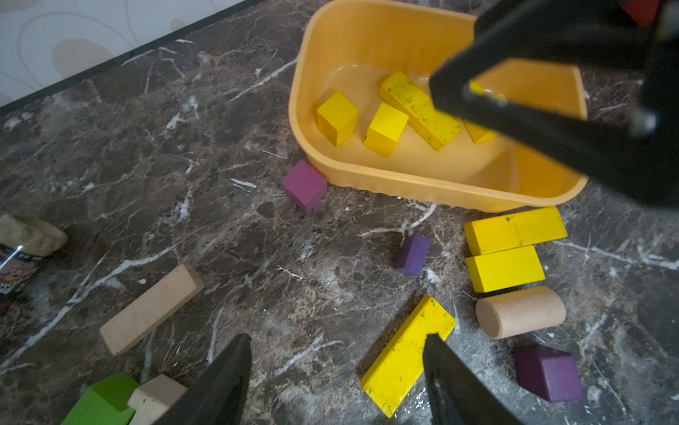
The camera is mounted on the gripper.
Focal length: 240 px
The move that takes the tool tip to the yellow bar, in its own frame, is 57 millimeters to the right, 97 millimeters down and 62 millimeters forward.
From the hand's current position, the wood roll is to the right.
